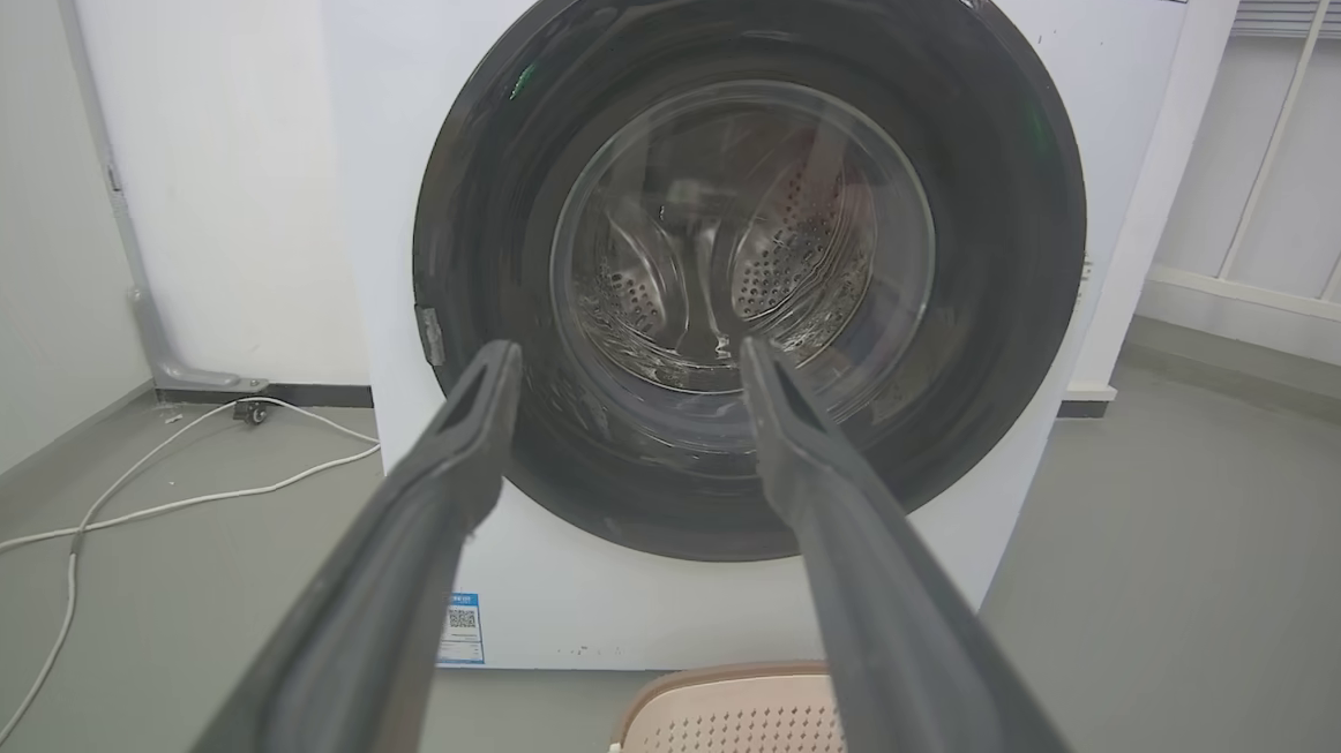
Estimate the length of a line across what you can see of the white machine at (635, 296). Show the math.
Real size ≈ 55.3 cm
Endpoints: (360, 296), (1078, 296)
Size in pixels = 1078 − 360 = 718 px
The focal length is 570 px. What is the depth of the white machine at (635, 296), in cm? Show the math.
Depth = focal length × real size / size in pixels = 570 × 55.3 / 718 = 43.9 cm
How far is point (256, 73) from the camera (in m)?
0.918
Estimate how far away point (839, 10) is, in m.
0.355
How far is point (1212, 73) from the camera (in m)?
0.979
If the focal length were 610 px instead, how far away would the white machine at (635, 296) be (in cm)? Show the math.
Depth = focal length × real size / size in pixels = 610 × 55.3 / 718 = 47.0 cm
